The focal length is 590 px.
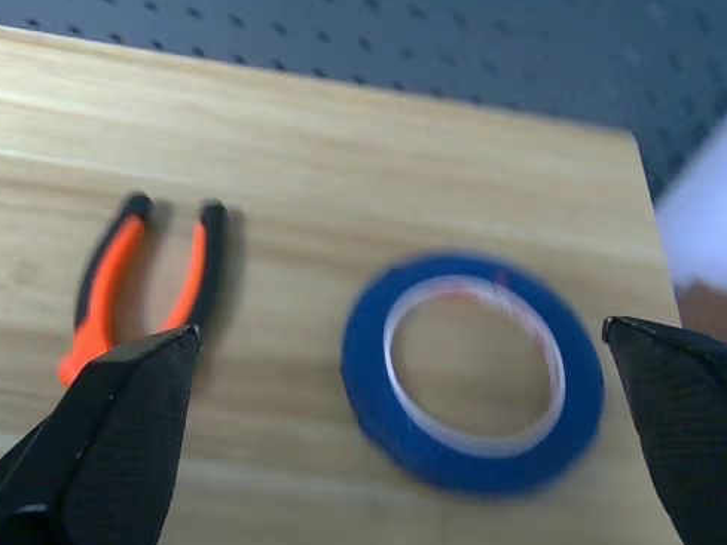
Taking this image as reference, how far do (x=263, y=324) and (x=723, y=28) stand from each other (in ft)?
0.93

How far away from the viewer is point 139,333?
234 millimetres

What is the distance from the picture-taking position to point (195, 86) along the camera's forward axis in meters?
0.34

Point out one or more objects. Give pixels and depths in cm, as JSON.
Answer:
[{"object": "pliers", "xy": [107, 281], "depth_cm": 23.2}, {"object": "tape", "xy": [473, 371], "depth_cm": 25.1}]

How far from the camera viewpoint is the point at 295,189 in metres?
0.30

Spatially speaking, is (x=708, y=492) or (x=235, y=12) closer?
(x=708, y=492)

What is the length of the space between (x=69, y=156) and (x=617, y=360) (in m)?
0.28

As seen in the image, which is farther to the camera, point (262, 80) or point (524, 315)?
point (262, 80)

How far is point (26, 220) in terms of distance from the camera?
268 millimetres

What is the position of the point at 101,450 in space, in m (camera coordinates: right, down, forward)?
(-0.030, 0.020, 0.065)

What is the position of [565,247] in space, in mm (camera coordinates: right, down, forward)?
(104, -13, 305)

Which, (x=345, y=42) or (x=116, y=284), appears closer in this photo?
(x=116, y=284)

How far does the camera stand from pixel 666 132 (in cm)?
37.4

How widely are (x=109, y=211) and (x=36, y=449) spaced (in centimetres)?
23.6

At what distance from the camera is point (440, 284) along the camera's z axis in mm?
271

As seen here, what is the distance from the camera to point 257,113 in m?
0.33

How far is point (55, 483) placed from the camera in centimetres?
5.9

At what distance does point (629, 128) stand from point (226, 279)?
27.2 centimetres
